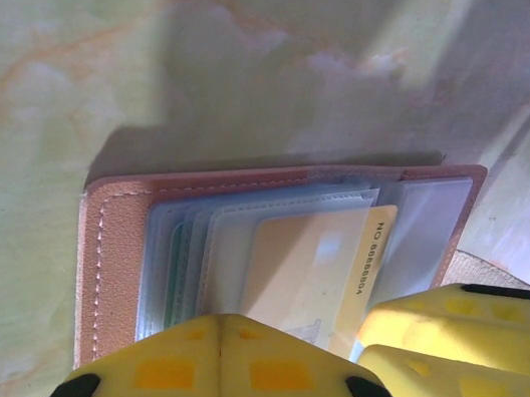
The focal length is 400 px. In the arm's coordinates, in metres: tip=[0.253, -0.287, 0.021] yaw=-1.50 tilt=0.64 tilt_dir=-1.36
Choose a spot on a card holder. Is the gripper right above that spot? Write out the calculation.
Card holder: at (110, 268)
Where the gripper would land: (220, 310)
Gap right in the picture: about -0.023 m
Gap up in the picture: about 0.018 m
Picture right, in the arm's axes = (cos(yaw), sin(yaw)) = (cos(-1.50), sin(-1.50)) = (0.071, -0.997)
Picture up, in the arm's axes = (-sin(yaw), cos(yaw)) = (0.997, 0.071)
Move = gap right * picture right + gap up * picture up = -0.023 * (0.071, -0.997) + 0.018 * (0.997, 0.071) = (0.016, 0.024) m
New position = tip + move = (0.253, -0.287) + (0.016, 0.024) = (0.269, -0.263) m
Distance to move = sqrt(0.016^2 + 0.024^2) = 0.029 m
Lined up (within 0.02 m)? 0.029 >= 0.02, so no
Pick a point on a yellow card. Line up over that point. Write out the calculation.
Yellow card: at (306, 268)
Where the gripper would land: (220, 310)
Gap right in the picture: about 0.027 m
Gap up in the picture: about 0.002 m
Picture right, in the arm's axes = (cos(yaw), sin(yaw)) = (cos(-1.50), sin(-1.50)) = (0.071, -0.997)
Picture up, in the arm's axes = (-sin(yaw), cos(yaw)) = (0.997, 0.071)
Move = gap right * picture right + gap up * picture up = 0.027 * (0.071, -0.997) + 0.002 * (0.997, 0.071) = (0.004, -0.027) m
New position = tip + move = (0.253, -0.287) + (0.004, -0.027) = (0.257, -0.314) m
Distance to move = sqrt(0.004^2 + (-0.027)^2) = 0.027 m
Lined up before moving (within 0.02 m)? 0.027 >= 0.02, so no
